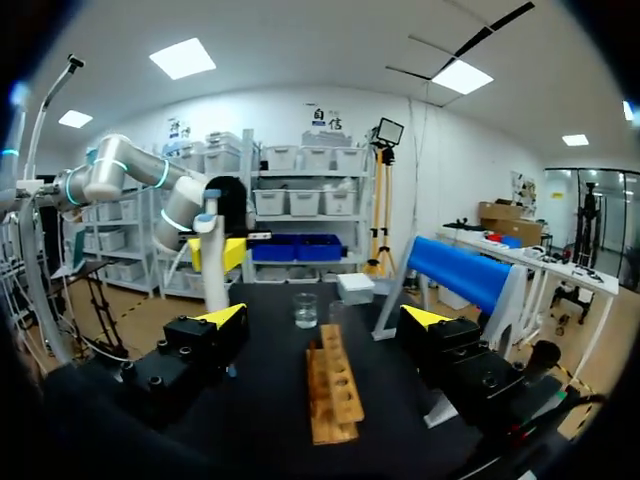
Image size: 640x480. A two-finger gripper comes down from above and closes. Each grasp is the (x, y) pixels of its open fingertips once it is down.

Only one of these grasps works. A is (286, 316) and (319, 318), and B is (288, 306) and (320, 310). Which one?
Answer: B

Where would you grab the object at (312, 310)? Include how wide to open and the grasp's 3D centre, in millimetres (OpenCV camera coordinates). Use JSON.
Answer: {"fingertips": [[289, 307], [320, 307]], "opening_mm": 83, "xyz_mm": [-53, 201, 551]}

